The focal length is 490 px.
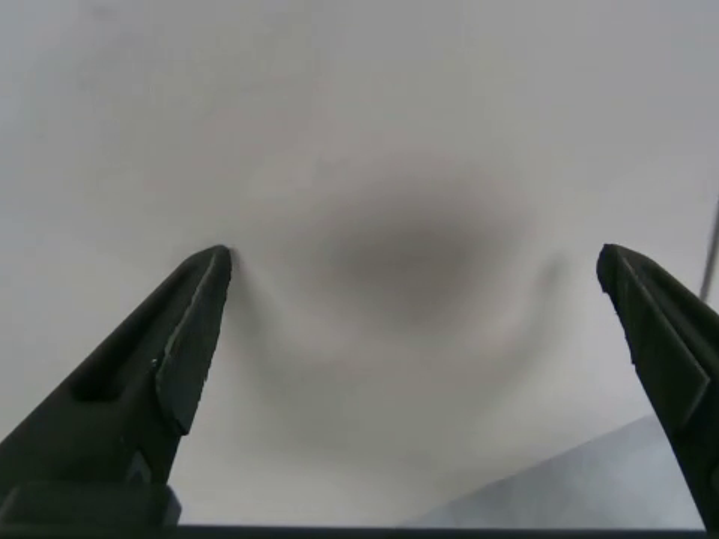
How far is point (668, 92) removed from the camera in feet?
0.498

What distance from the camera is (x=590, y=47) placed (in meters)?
0.139

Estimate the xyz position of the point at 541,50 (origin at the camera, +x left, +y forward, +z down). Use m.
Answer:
(-0.053, 0.139, -0.064)

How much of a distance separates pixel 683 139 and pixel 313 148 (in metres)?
0.132

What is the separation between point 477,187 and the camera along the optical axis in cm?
17.5

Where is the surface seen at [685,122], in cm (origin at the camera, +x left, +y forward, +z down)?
(-11.2, 16.2, -5.1)

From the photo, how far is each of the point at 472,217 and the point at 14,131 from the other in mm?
143

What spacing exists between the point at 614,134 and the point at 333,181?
0.325ft

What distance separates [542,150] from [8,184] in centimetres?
16.8

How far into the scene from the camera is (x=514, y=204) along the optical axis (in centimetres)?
18.0

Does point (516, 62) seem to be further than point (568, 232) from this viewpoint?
No

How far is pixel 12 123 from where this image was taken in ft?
0.438

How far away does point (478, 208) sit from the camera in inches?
7.02

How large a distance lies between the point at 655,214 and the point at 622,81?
0.074 m

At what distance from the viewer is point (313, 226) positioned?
0.172 metres

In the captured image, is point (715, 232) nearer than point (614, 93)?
No

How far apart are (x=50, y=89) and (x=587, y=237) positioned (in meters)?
0.190

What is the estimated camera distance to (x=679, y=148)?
17.1cm

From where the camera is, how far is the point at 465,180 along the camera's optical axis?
0.173 meters

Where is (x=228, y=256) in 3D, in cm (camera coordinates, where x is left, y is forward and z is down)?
(4.6, 17.2, -0.5)
